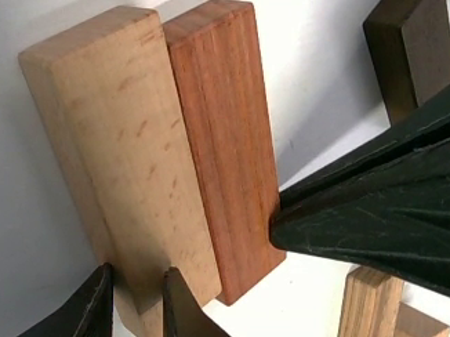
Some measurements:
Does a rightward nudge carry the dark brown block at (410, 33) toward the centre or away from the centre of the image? away from the centre
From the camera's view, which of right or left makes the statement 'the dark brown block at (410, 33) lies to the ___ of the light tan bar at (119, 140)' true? right
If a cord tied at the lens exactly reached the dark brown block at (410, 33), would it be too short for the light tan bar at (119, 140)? no
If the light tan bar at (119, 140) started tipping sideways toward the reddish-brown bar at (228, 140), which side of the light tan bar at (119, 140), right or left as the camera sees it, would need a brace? right
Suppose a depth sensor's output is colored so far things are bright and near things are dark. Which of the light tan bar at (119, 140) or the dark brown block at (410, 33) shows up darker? the light tan bar
